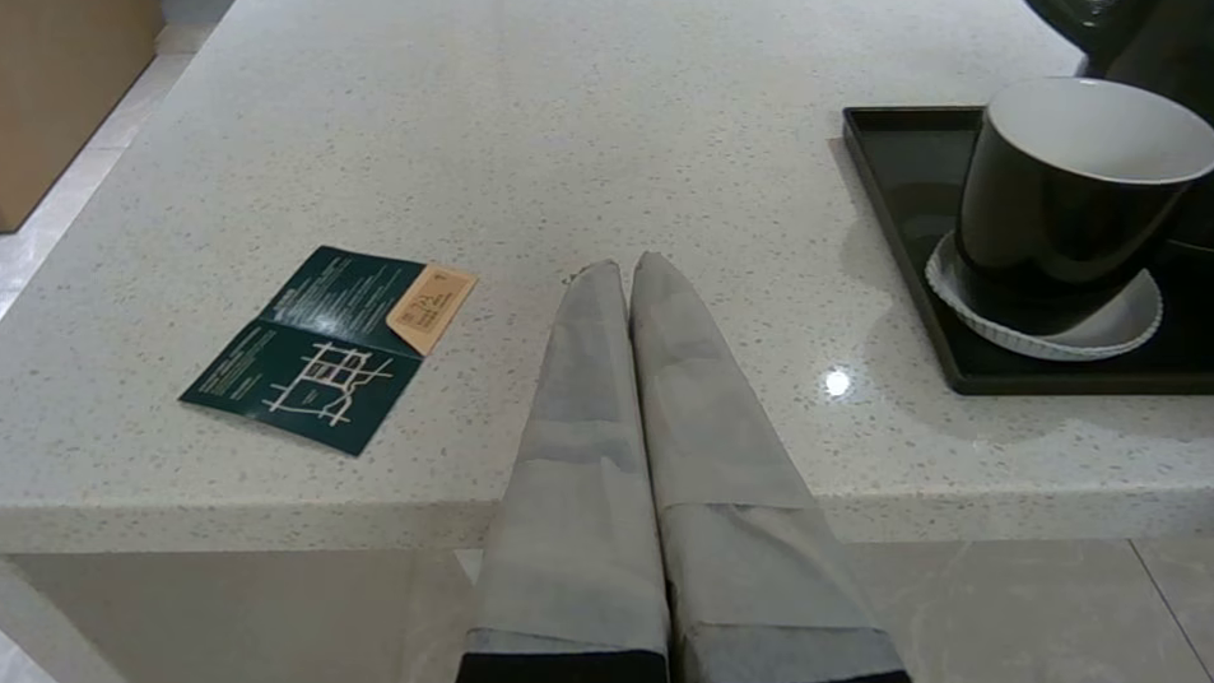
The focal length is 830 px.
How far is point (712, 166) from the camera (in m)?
0.53
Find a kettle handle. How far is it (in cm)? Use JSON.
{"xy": [1078, 14], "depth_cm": 42.2}
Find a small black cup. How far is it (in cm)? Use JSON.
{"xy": [1094, 150], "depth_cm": 36.2}
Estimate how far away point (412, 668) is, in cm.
111.6
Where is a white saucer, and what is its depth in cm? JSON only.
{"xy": [1112, 333], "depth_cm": 38.6}
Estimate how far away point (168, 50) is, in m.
2.73
